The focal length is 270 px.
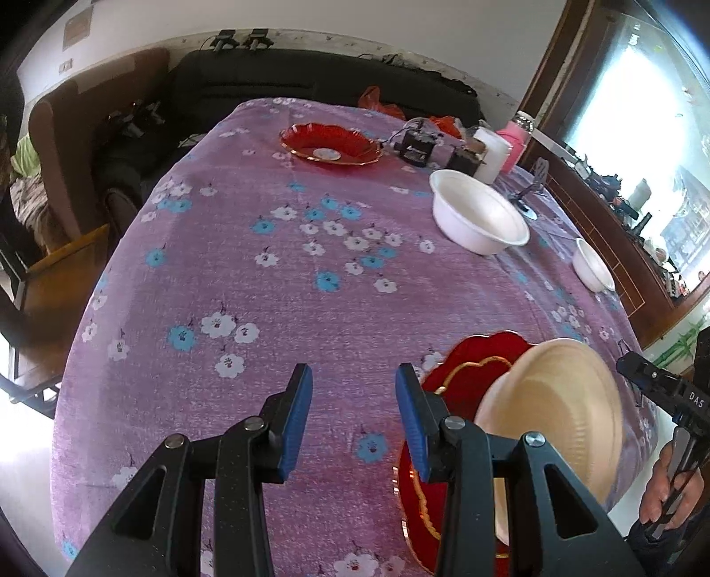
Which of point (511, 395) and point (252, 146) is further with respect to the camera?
point (252, 146)

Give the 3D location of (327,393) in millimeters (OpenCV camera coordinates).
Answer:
(-19, 66, 184)

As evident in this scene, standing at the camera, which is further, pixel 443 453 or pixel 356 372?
pixel 356 372

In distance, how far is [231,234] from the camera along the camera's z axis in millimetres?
243

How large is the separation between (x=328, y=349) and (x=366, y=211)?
0.19 metres

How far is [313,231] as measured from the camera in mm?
278

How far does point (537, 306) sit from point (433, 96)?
1.49 meters

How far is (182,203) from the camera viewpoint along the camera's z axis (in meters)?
0.24

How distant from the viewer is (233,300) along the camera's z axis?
203 millimetres

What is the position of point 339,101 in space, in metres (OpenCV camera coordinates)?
(-0.079, -1.034, 1.152)

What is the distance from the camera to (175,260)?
0.20 metres

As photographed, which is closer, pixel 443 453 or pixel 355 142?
pixel 443 453

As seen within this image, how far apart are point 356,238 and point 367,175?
0.14 metres

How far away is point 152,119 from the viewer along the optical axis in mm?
795

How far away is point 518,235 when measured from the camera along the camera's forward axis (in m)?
0.31

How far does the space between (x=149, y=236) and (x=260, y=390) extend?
0.622ft

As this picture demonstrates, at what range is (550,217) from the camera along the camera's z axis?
51.5 centimetres
